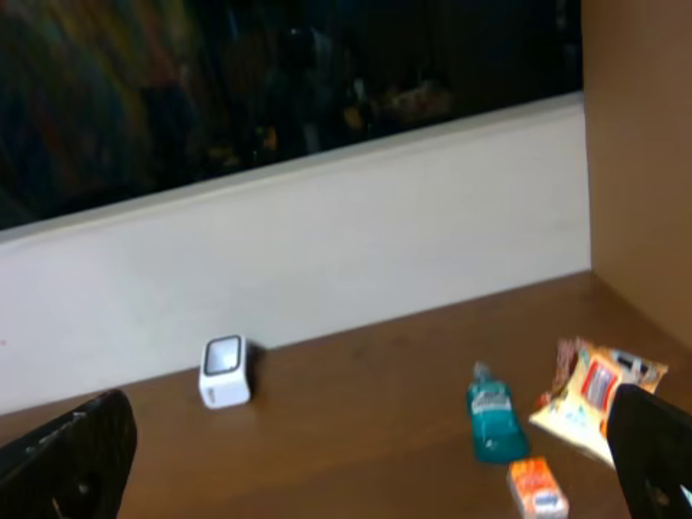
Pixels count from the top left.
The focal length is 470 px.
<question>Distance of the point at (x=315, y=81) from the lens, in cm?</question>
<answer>Around 87.3 cm.</answer>
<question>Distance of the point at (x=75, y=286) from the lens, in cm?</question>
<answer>Around 93.9 cm.</answer>
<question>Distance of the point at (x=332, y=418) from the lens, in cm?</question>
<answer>Around 81.9 cm.</answer>
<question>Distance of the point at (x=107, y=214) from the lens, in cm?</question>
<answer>Around 89.8 cm.</answer>
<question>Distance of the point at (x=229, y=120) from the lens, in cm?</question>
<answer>Around 88.5 cm.</answer>
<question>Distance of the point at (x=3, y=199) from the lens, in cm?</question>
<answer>Around 90.4 cm.</answer>
